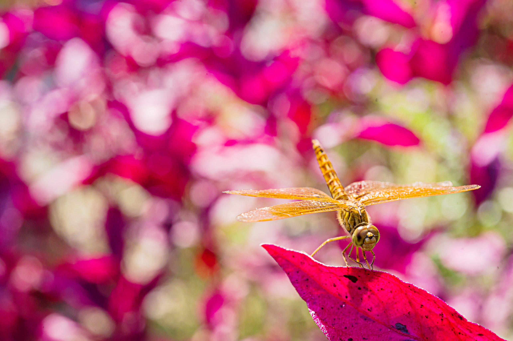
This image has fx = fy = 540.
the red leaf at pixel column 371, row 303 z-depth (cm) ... 11.1
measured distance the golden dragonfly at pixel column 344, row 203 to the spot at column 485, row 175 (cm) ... 9.2
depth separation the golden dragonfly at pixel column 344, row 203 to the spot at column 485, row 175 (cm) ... 6.4
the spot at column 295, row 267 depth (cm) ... 11.1
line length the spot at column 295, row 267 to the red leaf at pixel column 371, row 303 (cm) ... 1.7
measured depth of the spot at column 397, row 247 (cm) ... 21.7
